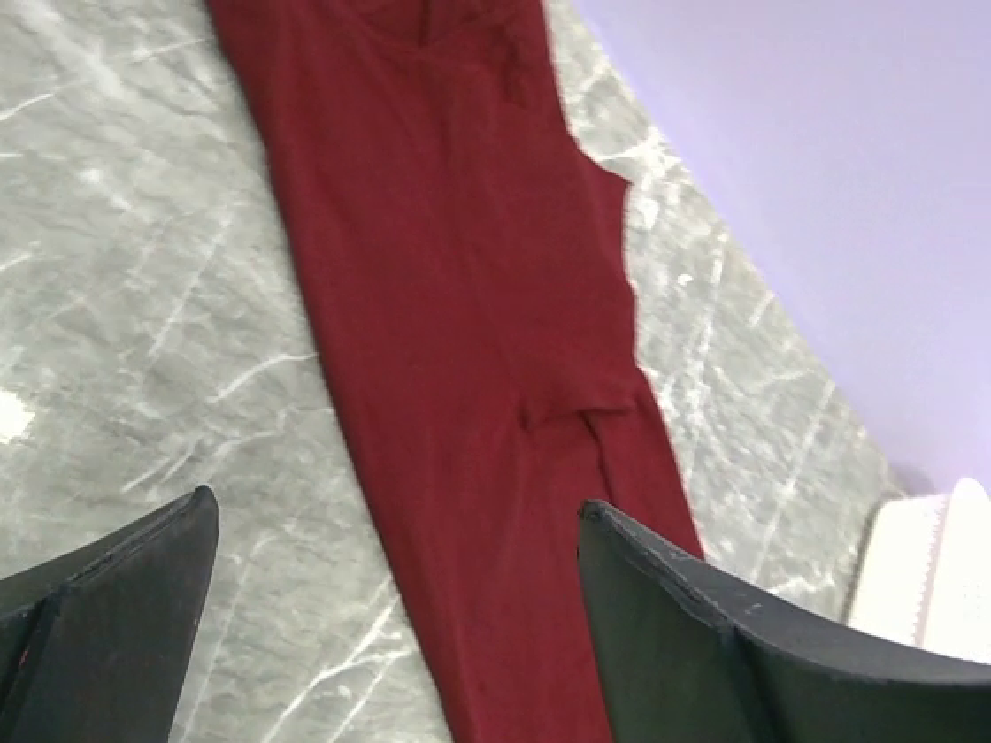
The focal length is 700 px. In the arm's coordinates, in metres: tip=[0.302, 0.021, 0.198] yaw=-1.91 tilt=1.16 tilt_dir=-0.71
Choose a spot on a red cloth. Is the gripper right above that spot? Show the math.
Red cloth: at (453, 225)
Spot straight below the gripper: (135, 517)
Gap right in the picture ≈ 0.167 m
Gap up in the picture ≈ 0.176 m
Picture right, in the arm's axes = (cos(yaw), sin(yaw)) = (cos(-1.91), sin(-1.91)) = (-0.333, -0.943)
Picture up, in the arm's axes = (-sin(yaw), cos(yaw)) = (0.943, -0.333)
Move = gap right × picture right + gap up × picture up = 0.167 × (-0.333, -0.943) + 0.176 × (0.943, -0.333) = (0.110, -0.216) m
New position = tip + move = (0.302, 0.021) + (0.110, -0.216) = (0.412, -0.195) m
Distance to move = √(0.110² + (-0.216)²) = 0.242 m
Lined up (within 0.02 m)? 0.242 ≥ 0.02, so no
